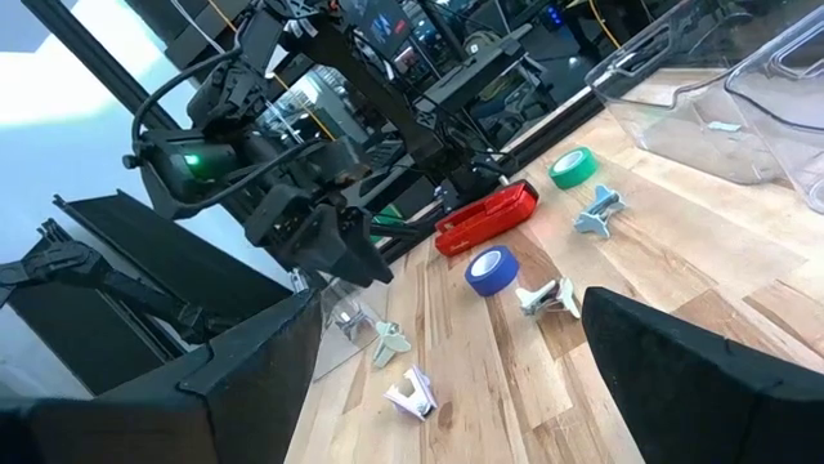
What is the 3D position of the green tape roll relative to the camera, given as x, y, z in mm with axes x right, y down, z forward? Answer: (199, -83, 549)
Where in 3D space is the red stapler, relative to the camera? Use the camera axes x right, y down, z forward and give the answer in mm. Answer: (108, -28, 583)
